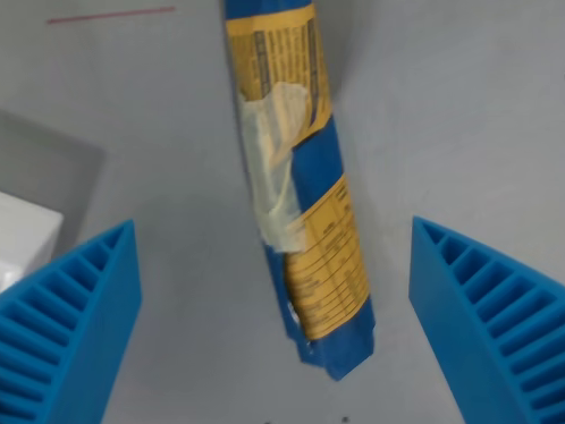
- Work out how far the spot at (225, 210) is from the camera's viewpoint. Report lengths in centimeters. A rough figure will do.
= 27
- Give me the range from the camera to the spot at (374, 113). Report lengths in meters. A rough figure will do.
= 0.26
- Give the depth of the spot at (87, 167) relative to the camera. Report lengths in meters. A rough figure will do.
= 0.26
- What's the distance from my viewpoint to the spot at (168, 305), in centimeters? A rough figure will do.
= 29
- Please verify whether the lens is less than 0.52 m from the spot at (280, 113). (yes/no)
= yes
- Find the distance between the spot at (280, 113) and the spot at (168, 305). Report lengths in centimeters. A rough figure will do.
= 11
